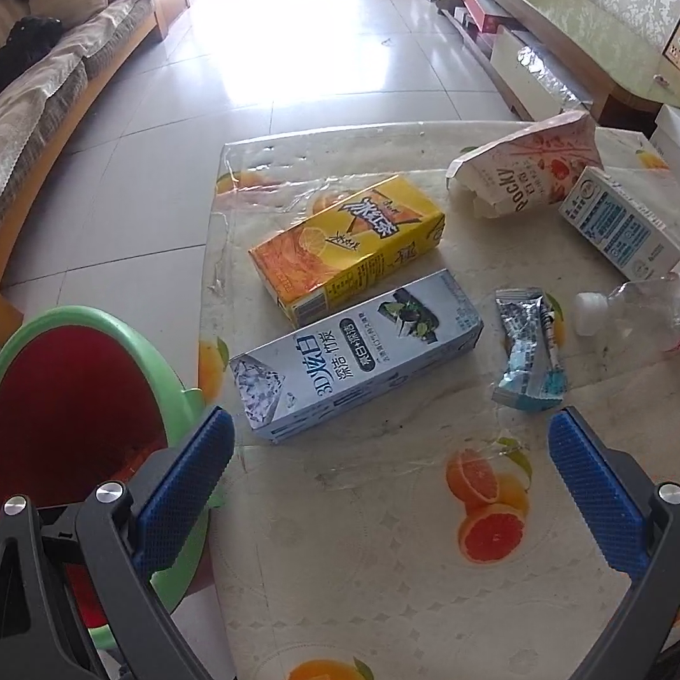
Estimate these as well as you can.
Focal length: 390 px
Q: Which 3D move takes the yellow drink carton near (351, 247) to the crumpled silver wrapper near (529, 349), stated as camera left/right, up/down and forward/back distances?
A: right: 0.115 meters, down: 0.067 meters and back: 0.020 meters
Q: Seen from the wrist camera, is moving the green-rimmed red bin near (73, 422) toward the long grey-blue toothpaste box near (357, 352) a move to the right or to the left?
A: right
Q: Would you say the long grey-blue toothpaste box near (357, 352) is wider than 0.02 meters? True or false?
A: true
